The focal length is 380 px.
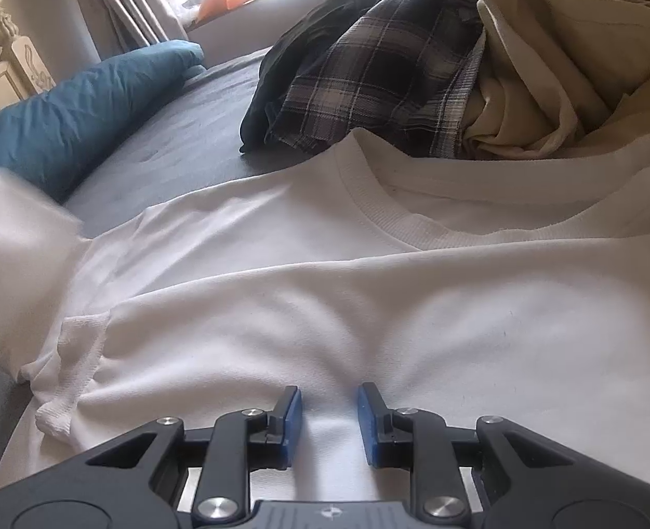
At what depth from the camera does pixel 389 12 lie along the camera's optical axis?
0.234 meters

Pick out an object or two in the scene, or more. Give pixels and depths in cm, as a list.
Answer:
- grey bed (190, 139): 49.6 cm
- white T-shirt (439, 311): 15.7 cm

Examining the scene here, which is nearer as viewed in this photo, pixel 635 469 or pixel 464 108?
pixel 635 469

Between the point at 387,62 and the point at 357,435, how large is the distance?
0.222m

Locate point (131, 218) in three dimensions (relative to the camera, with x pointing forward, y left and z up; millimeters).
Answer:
(376, 205, 52)

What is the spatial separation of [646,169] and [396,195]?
0.463 ft

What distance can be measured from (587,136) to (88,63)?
1710 millimetres

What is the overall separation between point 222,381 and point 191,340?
38mm

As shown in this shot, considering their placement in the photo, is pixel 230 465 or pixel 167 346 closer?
pixel 230 465

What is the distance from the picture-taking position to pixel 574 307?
0.133 metres

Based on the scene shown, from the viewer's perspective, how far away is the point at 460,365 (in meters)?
0.137

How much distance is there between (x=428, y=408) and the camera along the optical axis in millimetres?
130

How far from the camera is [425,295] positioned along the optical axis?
164mm

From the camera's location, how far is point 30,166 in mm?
508

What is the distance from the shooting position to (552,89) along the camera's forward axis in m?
0.164

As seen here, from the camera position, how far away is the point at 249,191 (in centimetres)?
28.5

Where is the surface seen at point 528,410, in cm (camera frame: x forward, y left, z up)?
(11.5, -7.1, -4.9)

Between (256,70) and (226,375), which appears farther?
(256,70)
